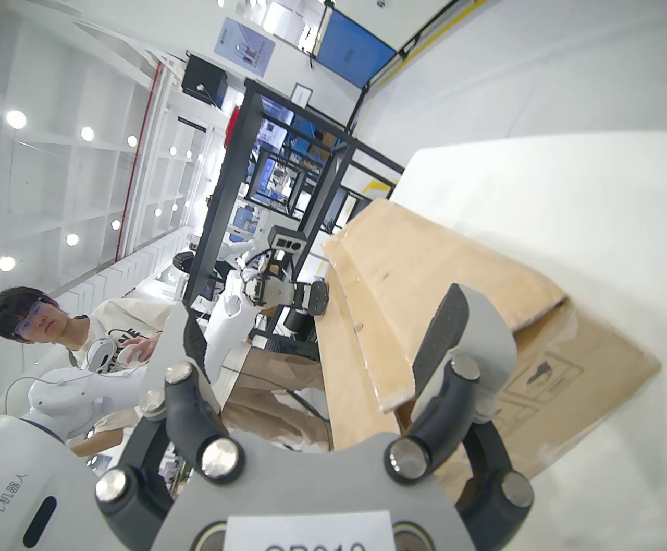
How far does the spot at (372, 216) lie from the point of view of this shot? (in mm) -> 369 millimeters
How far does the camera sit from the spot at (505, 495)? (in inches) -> 2.3 inches
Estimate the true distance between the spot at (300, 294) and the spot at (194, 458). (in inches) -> 15.0 inches
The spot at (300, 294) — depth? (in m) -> 0.440 meters
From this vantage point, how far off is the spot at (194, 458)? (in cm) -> 6.0 centimeters
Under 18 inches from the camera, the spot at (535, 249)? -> Yes
